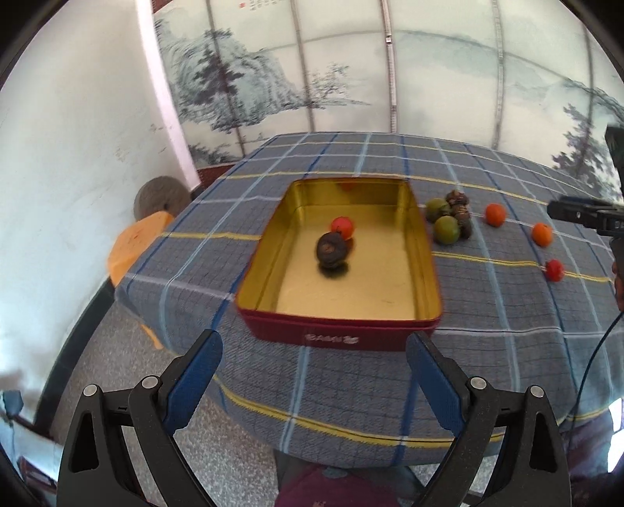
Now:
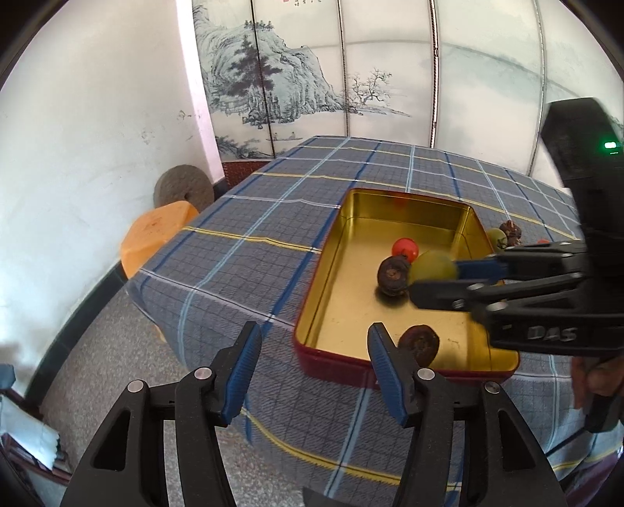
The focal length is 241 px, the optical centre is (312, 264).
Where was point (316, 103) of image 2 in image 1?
[279, 103]
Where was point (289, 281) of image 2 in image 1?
[244, 266]
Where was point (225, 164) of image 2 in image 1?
[200, 171]
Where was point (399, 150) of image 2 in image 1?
[354, 139]
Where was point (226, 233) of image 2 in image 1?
[194, 234]
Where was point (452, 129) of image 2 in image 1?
[412, 112]
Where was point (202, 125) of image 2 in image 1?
[174, 136]
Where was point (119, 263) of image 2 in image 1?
[108, 279]
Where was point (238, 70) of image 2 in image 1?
[202, 78]
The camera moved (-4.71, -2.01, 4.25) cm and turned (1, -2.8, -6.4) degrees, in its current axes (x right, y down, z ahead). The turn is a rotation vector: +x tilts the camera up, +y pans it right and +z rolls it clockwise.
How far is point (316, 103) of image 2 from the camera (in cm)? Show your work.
In image 1: (279, 103)
Lens distortion: too large to triangulate
Depth by eye ≈ 109.8 cm
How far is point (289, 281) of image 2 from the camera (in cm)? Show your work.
In image 1: (244, 266)
Lens distortion: small
Without the rotation = (244, 266) rotated by (-1, 2.8, 6.4) degrees = (256, 263)
Shift in x = 256 − 289 = -33 px
Pixels from centre = 256 − 312 = -56 px
Depth = (focal length × move right − pixels from centre × move ahead) / shift = (241 × (-4.71) − (-56) × 4.25) / (-33) = (-1135.11 − (-238)) / (-33) = -897.11 / (-33) = 27.2 cm
